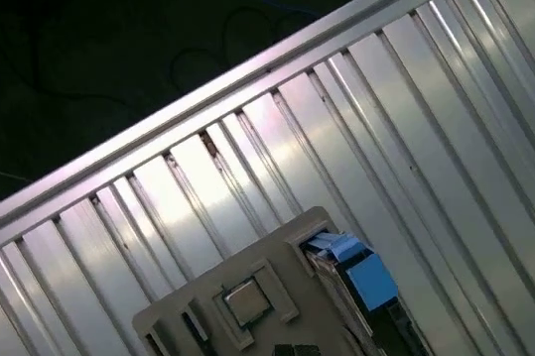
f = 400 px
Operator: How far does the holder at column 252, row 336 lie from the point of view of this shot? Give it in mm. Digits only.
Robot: 355
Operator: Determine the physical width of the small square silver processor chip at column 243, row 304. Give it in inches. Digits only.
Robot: 1.2
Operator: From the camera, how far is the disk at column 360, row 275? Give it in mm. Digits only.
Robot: 215
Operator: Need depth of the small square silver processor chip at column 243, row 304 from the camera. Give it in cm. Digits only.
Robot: 35.2
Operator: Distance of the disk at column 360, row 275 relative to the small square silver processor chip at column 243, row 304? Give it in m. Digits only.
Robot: 0.163
